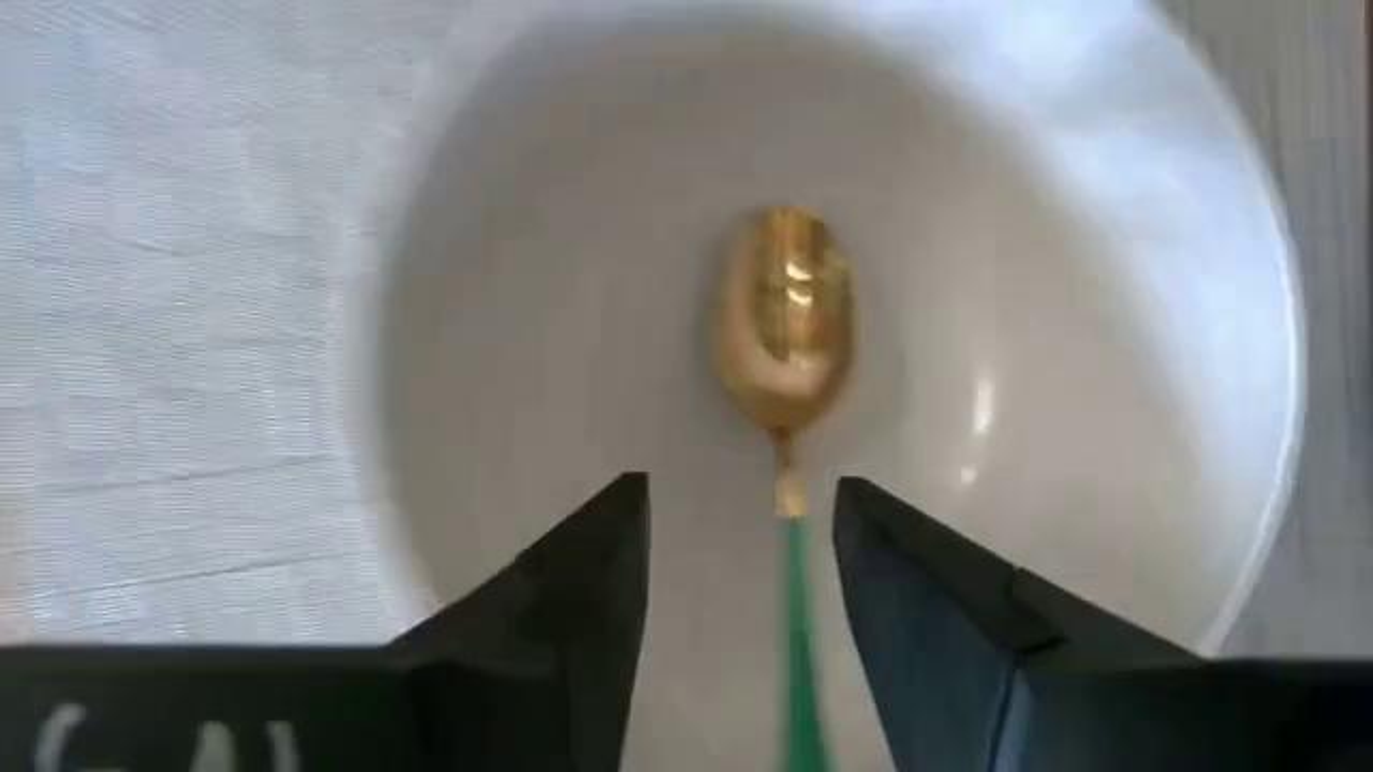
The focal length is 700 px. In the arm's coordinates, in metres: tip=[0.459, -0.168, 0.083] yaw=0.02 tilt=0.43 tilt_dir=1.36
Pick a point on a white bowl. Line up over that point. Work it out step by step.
White bowl: at (515, 258)
Spot straight below the gripper: (708, 489)
Offset right in the image: about -0.047 m
Offset up in the image: about 0.056 m
Image right, in the arm's axes = (cos(yaw), sin(yaw)) = (cos(0.02), sin(0.02)) = (1.000, 0.020)
Image up, in the arm's axes = (-sin(yaw), cos(yaw)) = (-0.020, 1.000)
Move = offset right * image right + offset up * image up = -0.047 * (1.000, 0.020) + 0.056 * (-0.020, 1.000) = (-0.048, 0.055) m
New position = tip + move = (0.459, -0.168) + (-0.048, 0.055) = (0.411, -0.113) m
Distance to move = sqrt((-0.048)^2 + 0.055^2) = 0.073 m
Lined up already (within 0.02 m)? 0.073 >= 0.02, so no
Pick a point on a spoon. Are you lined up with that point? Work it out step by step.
Spoon: at (786, 408)
Spot straight below the gripper: (708, 489)
Offset right in the image: about 0.016 m
Offset up in the image: about 0.019 m
Image right, in the arm's axes = (cos(yaw), sin(yaw)) = (cos(0.02), sin(0.02)) = (1.000, 0.020)
Image up, in the arm's axes = (-sin(yaw), cos(yaw)) = (-0.020, 1.000)
Move = offset right * image right + offset up * image up = 0.016 * (1.000, 0.020) + 0.019 * (-0.020, 1.000) = (0.016, 0.019) m
New position = tip + move = (0.459, -0.168) + (0.016, 0.019) = (0.475, -0.149) m
Distance to move = sqrt(0.016^2 + 0.019^2) = 0.025 m
Lined up (within 0.02 m)? 0.025 >= 0.02, so no
